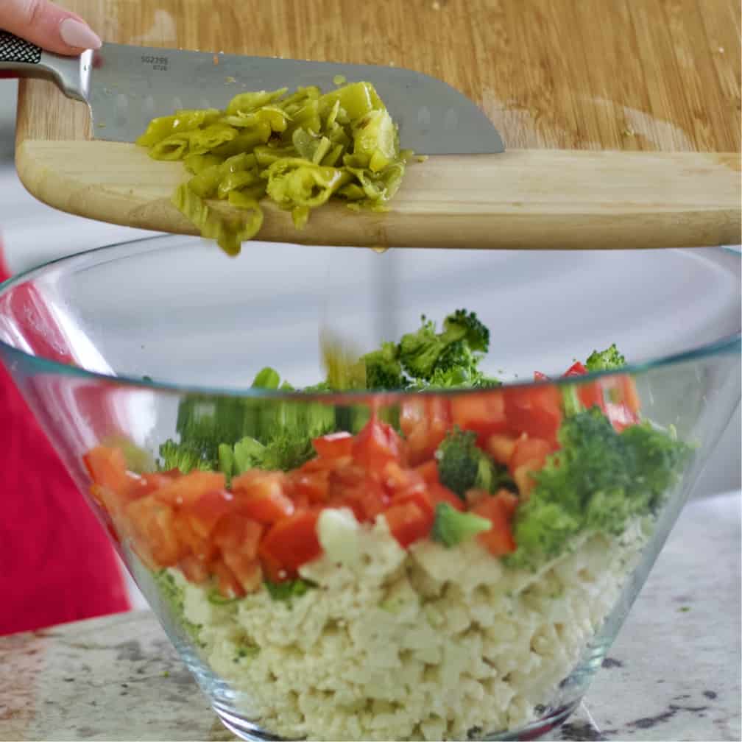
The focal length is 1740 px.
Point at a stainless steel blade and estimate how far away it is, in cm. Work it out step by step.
Position in the image: (227, 76)
Opposite edges: (85, 71), (491, 124)
Size in the image = sqrt((491 - 85)^2 + (124 - 71)^2) = 409 px
Real size: about 17.5 cm
Depth = focal length * real size / size in the image = 1740 * 17.5 / 409 = 74.4 cm
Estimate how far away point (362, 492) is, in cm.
58.2
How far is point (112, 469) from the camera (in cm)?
63.0
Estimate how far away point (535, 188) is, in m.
0.698
